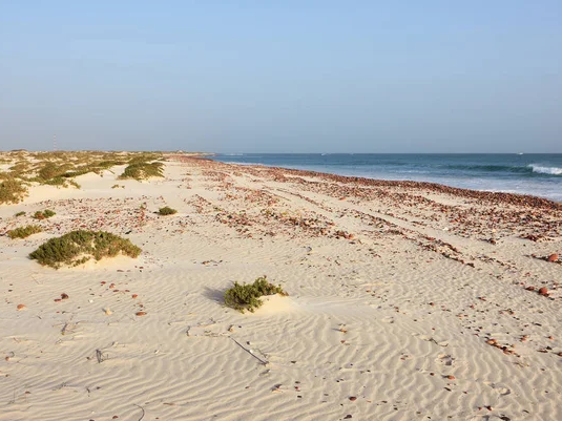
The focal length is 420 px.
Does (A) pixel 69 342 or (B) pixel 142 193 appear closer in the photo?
(A) pixel 69 342

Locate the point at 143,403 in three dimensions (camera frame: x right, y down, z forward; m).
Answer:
(-1.50, 2.10, 4.56)

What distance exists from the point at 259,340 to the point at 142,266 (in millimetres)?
4888

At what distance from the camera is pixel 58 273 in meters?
9.16

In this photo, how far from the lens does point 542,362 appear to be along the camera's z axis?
592 centimetres

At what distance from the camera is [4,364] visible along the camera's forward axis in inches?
205

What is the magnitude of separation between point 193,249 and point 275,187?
19.6 metres

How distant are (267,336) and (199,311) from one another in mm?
1553

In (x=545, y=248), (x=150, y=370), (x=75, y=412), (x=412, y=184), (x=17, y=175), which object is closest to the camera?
(x=75, y=412)

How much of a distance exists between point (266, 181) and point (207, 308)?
3026 cm

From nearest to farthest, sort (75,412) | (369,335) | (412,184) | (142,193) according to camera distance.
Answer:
(75,412), (369,335), (142,193), (412,184)

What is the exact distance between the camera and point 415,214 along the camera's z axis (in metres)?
19.4

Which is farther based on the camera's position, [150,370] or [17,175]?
[17,175]

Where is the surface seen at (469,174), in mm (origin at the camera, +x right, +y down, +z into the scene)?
(23728, -4512, 54241)

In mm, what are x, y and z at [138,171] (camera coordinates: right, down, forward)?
(-11297, -3070, 33099)

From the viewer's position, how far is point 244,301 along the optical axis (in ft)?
24.5

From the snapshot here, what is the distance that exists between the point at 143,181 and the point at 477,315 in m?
27.9

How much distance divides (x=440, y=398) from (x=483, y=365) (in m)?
1.21

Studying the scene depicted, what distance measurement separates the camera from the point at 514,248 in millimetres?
13088

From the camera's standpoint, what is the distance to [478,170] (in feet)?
205

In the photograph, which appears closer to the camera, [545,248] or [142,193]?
[545,248]

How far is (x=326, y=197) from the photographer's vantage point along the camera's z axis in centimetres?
2536

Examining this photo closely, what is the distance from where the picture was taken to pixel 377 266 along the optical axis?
1073 cm
